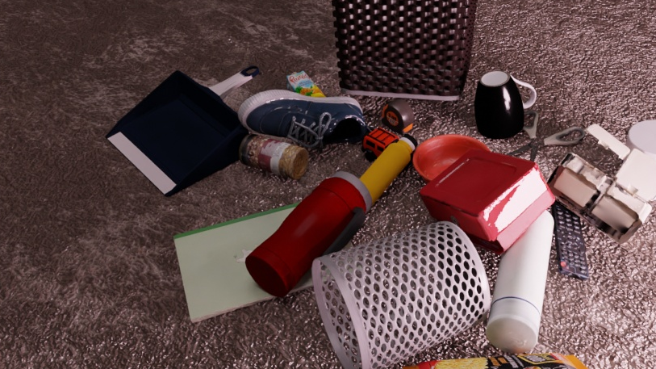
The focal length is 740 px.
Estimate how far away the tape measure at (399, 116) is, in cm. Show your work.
Edge pixels: (397, 98), (397, 133)
Actual size across the view ~ 6.2 cm
Size in the image = 133 - 98 = 35 px
Distance from the camera = focal length * actual size / size in the image = 740 * 6.2 / 35 = 131.1 cm
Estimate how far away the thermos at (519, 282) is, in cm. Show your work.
Edge pixels: (544, 211), (519, 353)
Actual size across the view ~ 19.5 cm
Size in the image = sqrt((544 - 519)**2 + (353 - 211)**2) = 144 px
Distance from the camera = focal length * actual size / size in the image = 740 * 19.5 / 144 = 100.2 cm
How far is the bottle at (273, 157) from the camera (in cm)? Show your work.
Edge pixels: (240, 145), (307, 166)
Actual size across the view ~ 11.8 cm
Size in the image = sqrt((307 - 240)**2 + (166 - 145)**2) = 70 px
Distance from the camera = focal length * actual size / size in the image = 740 * 11.8 / 70 = 124.7 cm
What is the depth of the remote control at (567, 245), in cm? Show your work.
Edge pixels: (564, 205), (574, 277)
Actual size across the view ~ 10.6 cm
Size in the image = sqrt((574 - 564)**2 + (277 - 205)**2) = 73 px
Distance from the camera = focal length * actual size / size in the image = 740 * 10.6 / 73 = 107.5 cm
